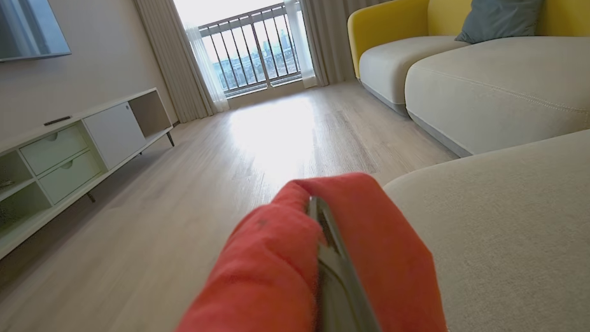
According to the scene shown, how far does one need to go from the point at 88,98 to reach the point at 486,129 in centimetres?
242.0

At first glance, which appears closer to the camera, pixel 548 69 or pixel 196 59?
pixel 548 69

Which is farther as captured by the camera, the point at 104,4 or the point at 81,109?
the point at 104,4

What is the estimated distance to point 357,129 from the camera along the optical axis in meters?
1.836

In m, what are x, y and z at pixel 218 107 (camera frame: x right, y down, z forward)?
(-0.842, -0.642, 3.503)

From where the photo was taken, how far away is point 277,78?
360.8 cm

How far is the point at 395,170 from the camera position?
4.129ft

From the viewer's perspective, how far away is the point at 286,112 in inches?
106.35

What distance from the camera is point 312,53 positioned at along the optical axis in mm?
3358

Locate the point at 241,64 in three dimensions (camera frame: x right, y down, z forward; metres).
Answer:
(-0.599, -1.142, 3.545)

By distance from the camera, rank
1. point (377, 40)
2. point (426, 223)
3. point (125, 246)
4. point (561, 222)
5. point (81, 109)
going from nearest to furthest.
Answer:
point (561, 222)
point (426, 223)
point (125, 246)
point (81, 109)
point (377, 40)

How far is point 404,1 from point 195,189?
6.909ft

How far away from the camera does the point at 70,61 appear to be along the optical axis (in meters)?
2.106

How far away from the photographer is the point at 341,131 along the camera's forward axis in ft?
6.138

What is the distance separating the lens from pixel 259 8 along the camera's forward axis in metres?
3.315

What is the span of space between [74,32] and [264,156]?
167.4 cm

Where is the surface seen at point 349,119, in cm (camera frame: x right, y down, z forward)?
(35.7, -30.2, 204.2)

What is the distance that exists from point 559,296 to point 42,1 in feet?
8.483

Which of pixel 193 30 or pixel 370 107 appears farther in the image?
pixel 193 30

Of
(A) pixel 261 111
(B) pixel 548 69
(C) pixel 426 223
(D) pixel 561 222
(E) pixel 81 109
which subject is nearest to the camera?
(D) pixel 561 222

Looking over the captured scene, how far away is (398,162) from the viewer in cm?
131.7

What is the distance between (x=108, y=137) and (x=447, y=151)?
1773 mm

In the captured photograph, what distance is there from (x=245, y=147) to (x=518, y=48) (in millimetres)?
1534
